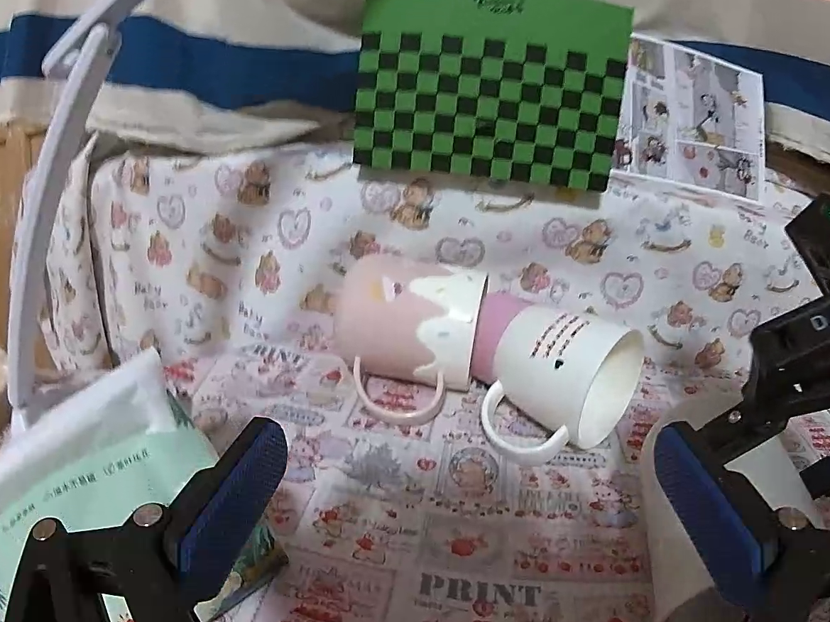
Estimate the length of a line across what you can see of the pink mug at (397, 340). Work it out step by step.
True size: about 8.9 cm
Edge pixels: (334, 329), (471, 353)
Apparent size = sqrt((471 - 334)^2 + (353 - 329)^2) = 139 px
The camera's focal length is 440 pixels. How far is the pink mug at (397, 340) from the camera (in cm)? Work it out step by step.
Depth = focal length * true size / apparent size = 440 * 8.9 / 139 = 28.2 cm
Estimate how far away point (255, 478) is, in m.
0.09
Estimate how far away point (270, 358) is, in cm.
31.0
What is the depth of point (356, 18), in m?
0.30
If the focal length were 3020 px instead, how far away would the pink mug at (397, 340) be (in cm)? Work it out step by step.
Depth = focal length * true size / apparent size = 3020 * 8.9 / 139 = 193.4 cm
